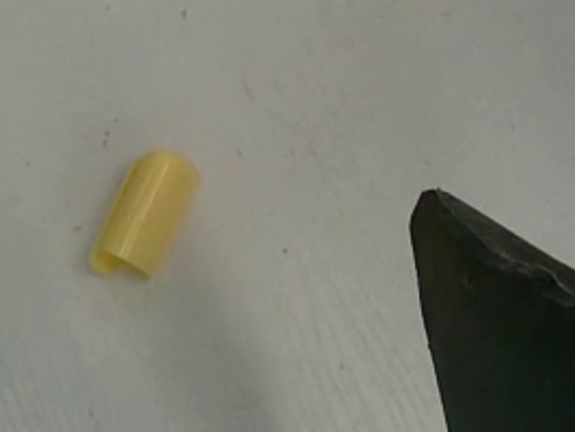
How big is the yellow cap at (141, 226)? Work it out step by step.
Real span ≈ 4.1 cm
Opposite edges: (123, 269), (174, 154)
Apparent span = √((174 − 123)² + (269 − 154)²) = 126 px
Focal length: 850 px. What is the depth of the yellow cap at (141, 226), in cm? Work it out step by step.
Distance from the camera = focal length × real span / apparent span = 850 × 4.1 / 126 = 27.7 cm
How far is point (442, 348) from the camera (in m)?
0.134
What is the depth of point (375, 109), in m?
0.309
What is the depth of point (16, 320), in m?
0.282
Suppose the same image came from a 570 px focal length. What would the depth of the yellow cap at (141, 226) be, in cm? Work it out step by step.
Distance from the camera = focal length × real span / apparent span = 570 × 4.1 / 126 = 18.5 cm
